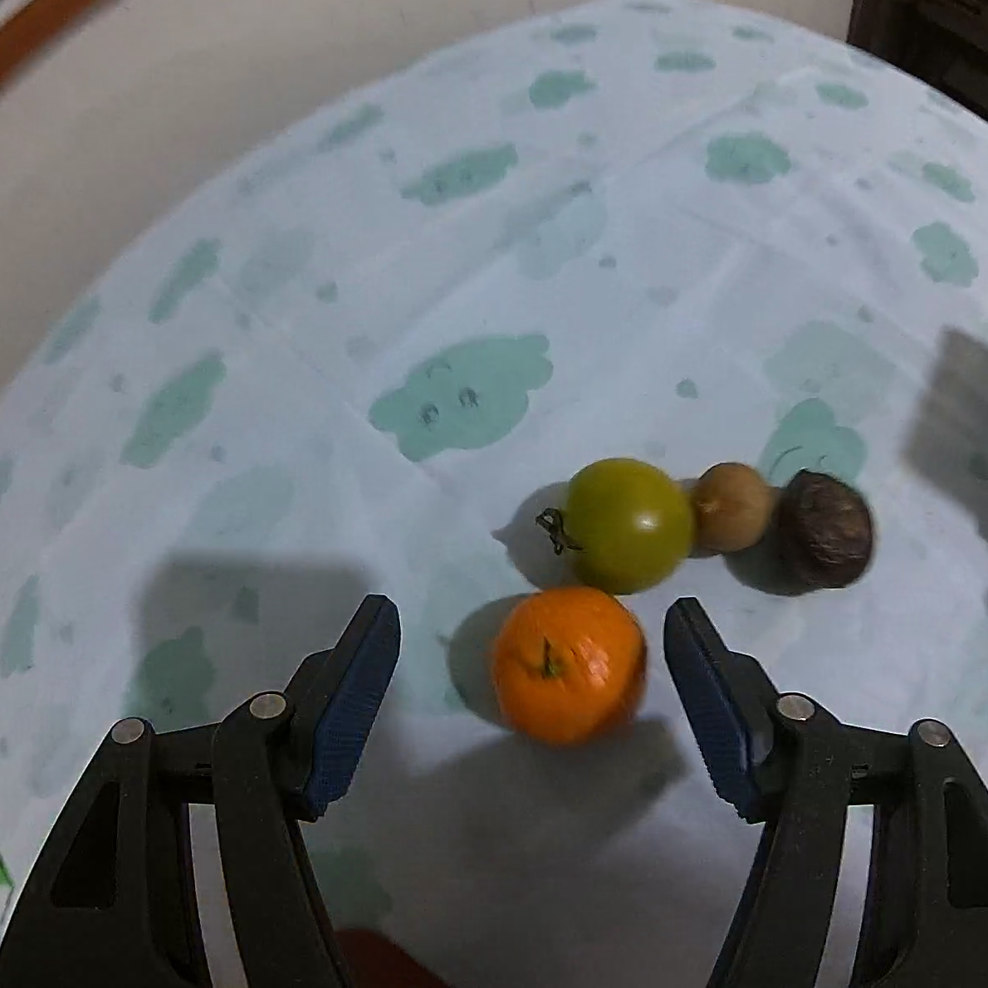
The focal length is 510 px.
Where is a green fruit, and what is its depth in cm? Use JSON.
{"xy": [626, 517], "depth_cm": 11.8}
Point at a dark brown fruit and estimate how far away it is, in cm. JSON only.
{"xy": [824, 521], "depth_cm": 11.8}
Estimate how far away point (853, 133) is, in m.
0.238
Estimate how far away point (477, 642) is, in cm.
14.0
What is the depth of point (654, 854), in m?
0.108
